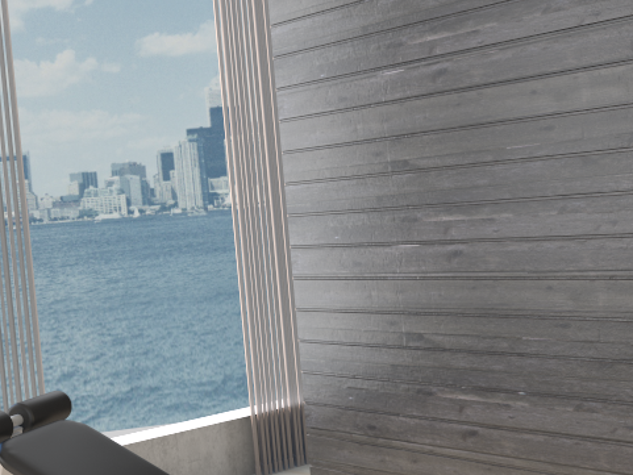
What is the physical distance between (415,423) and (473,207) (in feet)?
2.81

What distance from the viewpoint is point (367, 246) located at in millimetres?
4324

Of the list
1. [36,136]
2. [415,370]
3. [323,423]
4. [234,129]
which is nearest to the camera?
[415,370]

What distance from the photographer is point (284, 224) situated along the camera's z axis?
5271mm

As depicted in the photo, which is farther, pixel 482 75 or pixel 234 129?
pixel 234 129

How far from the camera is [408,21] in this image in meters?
4.04

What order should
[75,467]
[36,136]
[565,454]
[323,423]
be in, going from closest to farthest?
[75,467]
[565,454]
[323,423]
[36,136]

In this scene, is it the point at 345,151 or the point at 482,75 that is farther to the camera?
the point at 345,151

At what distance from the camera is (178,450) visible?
4989 mm

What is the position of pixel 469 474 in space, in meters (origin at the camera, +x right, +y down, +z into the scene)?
(0.53, 0.82, 4.00)

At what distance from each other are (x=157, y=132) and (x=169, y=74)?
5.52 ft

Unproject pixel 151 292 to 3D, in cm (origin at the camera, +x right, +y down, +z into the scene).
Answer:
(-464, 157, 3361)

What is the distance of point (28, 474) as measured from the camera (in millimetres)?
2756

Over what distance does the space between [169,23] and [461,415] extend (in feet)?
100

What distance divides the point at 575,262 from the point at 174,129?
30.6 meters

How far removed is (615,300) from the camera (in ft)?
11.3

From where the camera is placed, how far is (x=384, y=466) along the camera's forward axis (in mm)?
4362

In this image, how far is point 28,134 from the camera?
108 ft

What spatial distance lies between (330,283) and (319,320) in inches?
6.9

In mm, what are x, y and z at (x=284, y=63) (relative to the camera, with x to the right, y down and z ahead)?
(-123, -685, 4620)

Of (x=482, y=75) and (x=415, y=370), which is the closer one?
(x=482, y=75)

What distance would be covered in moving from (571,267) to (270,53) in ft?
7.06

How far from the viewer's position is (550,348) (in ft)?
12.0
